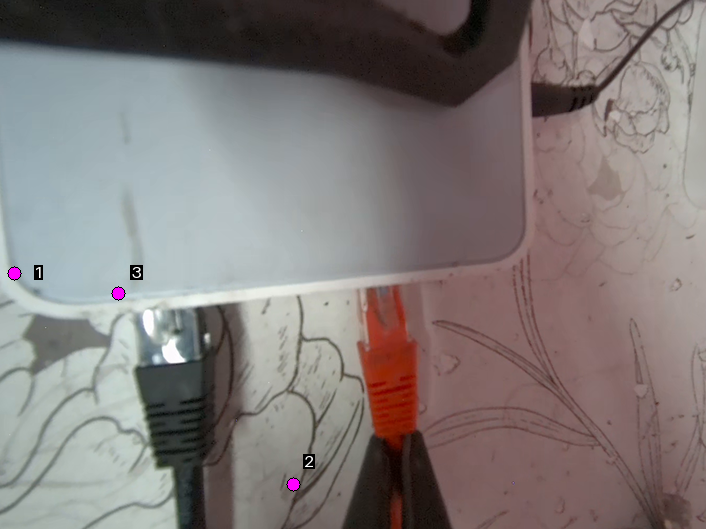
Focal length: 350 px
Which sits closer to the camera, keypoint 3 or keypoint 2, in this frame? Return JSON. {"value": "keypoint 3"}
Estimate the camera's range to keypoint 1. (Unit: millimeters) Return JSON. {"value_mm": 68}
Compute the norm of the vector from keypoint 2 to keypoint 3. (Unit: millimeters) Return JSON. {"value_mm": 64}
